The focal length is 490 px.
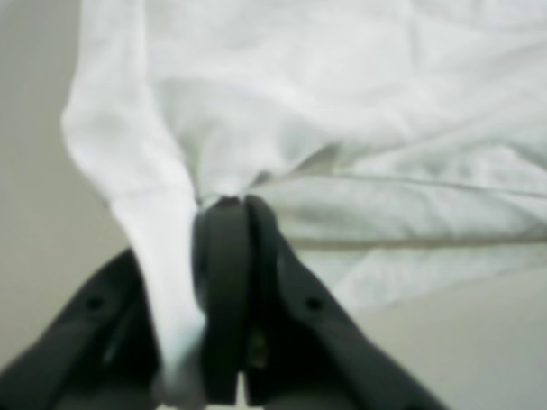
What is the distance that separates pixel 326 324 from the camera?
0.270 feet

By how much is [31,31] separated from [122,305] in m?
0.18

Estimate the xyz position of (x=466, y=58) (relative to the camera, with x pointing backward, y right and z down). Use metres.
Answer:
(-0.219, 0.077, -0.059)

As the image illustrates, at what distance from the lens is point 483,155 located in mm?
210

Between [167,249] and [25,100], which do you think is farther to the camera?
[25,100]

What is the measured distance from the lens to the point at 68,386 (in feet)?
0.21

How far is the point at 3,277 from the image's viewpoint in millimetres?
204

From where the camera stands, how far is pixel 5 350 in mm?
201

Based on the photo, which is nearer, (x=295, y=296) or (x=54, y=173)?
(x=295, y=296)

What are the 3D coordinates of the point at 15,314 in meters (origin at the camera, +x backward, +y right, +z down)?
(-0.203, -0.115, 0.049)

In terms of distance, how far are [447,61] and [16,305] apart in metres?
0.21

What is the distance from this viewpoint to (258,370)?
99 millimetres

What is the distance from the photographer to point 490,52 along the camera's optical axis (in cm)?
22.1

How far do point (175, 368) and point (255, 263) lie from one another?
27 mm

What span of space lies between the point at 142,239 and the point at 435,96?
0.15 meters

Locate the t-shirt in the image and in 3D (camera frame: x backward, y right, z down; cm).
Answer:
[437,89], at (-21.3, 6.5, -4.6)

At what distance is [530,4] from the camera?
8.95 inches
